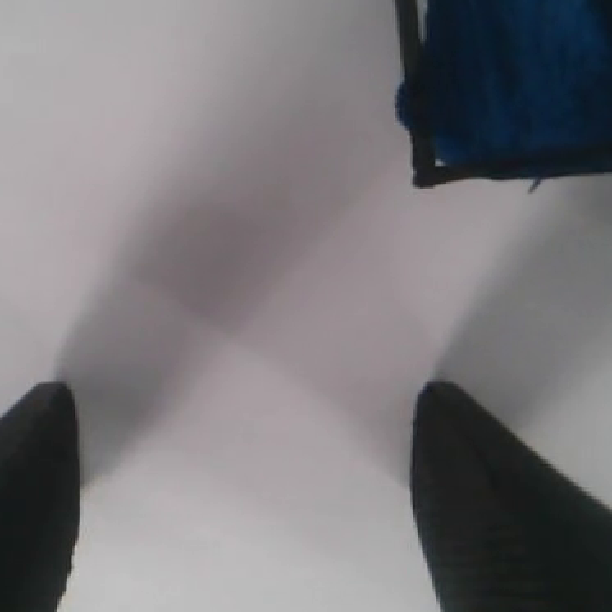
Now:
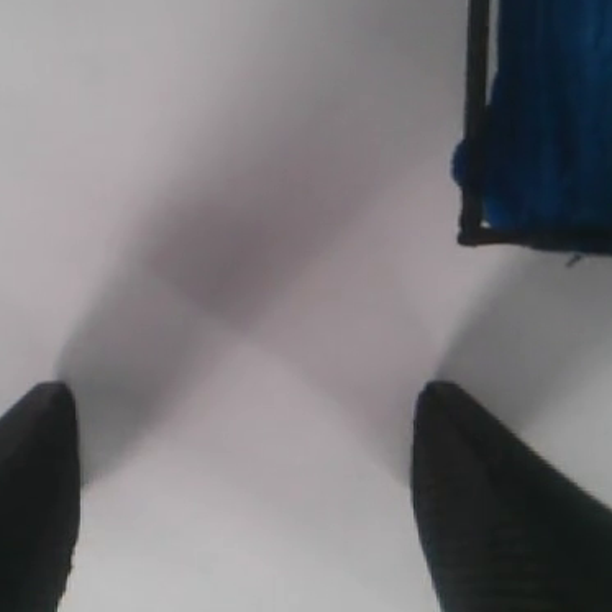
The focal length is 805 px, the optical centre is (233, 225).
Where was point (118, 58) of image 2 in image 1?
[110, 60]
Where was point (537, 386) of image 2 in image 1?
[531, 380]
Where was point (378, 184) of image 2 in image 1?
[369, 182]
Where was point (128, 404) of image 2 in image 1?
[126, 404]
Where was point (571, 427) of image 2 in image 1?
[566, 420]
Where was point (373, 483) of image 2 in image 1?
[370, 479]
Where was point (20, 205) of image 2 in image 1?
[15, 208]
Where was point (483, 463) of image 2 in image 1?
on the gripper
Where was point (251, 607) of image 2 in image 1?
[251, 604]
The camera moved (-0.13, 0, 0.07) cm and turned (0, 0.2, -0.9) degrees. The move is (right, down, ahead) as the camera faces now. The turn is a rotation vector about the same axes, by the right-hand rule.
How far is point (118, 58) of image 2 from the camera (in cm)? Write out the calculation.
Match in image 1: (110, 60)
Lens distortion: small
With the camera's turn undone = (110, 60) rotated by (0, -0.2, 0.9) degrees = (110, 58)
Disparity in x = 110 - 118 = -8 px, too small to triangulate
Estimated depth ≈ 11.1 cm
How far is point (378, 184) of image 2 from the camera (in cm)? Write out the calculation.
Match in image 1: (369, 182)
Lens distortion: small
With the camera's turn undone = (369, 182) rotated by (0, -0.2, 0.9) degrees = (367, 184)
Disparity in x = 367 - 378 = -11 px
Pixels from centre = 367 - 233 = 134 px
Depth = (focal length * move right - pixels from centre * move ahead) / disparity = (805 * (-0.13) - 134 * 0.07) / (-11) = (-104.65 - 9.38) / (-11) = -114.03 / (-11) = 10.4 cm
